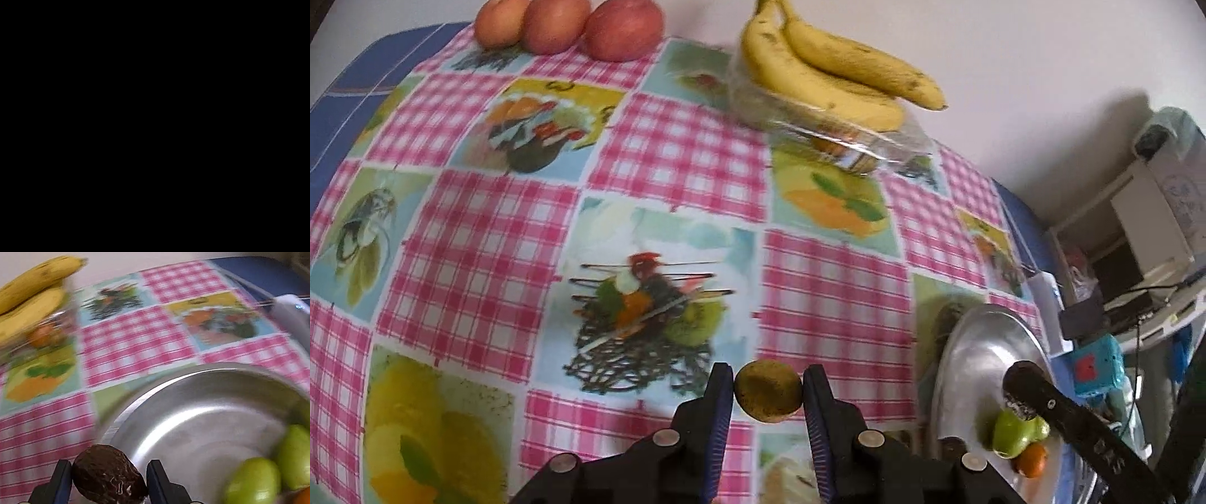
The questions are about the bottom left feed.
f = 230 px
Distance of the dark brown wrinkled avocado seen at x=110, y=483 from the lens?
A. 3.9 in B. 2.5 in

A.

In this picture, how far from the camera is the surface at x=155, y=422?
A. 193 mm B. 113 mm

A.

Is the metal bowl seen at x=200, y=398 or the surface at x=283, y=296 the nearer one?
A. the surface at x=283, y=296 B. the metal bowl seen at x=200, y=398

B.

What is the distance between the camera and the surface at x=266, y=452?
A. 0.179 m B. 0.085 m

A.

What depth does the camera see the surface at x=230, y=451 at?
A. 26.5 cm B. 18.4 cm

B.

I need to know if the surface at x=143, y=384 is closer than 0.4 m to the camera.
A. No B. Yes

B.

